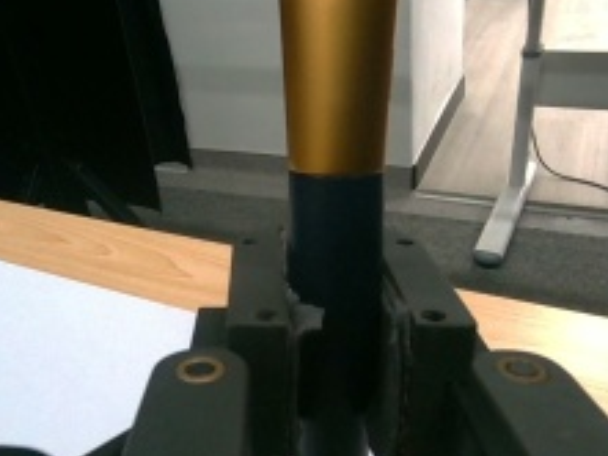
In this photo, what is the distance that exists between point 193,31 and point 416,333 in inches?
71.79

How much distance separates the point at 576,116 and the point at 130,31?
58.23 inches

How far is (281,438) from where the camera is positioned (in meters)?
0.08

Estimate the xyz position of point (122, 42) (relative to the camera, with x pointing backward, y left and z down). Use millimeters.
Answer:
(-1278, 391, -398)

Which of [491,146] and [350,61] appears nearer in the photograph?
[350,61]

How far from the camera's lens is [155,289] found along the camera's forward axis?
1.415 ft

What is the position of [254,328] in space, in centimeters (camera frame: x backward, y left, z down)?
(-7.6, 0.6, 1.3)

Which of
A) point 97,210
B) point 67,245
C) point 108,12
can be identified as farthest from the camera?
point 97,210

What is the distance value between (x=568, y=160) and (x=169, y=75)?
123.2cm

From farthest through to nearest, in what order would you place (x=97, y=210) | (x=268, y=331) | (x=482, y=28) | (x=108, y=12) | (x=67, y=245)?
(x=482, y=28), (x=97, y=210), (x=108, y=12), (x=67, y=245), (x=268, y=331)

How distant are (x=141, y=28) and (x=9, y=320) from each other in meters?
1.57

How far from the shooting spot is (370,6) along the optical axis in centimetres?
7.5

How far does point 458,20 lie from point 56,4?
128.3 centimetres

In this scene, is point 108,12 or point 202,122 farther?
point 202,122

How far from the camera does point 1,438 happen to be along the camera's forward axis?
299mm

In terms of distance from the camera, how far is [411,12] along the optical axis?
148.0 centimetres

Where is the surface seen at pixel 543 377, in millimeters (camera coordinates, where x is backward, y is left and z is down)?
(-72, -28, 18)

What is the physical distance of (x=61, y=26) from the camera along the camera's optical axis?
129.5 centimetres

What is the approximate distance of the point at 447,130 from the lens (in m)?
2.09

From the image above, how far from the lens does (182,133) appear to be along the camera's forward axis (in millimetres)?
1967

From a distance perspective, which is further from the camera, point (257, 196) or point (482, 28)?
point (482, 28)

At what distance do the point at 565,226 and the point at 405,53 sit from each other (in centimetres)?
59.6

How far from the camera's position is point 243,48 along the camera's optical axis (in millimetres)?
1717
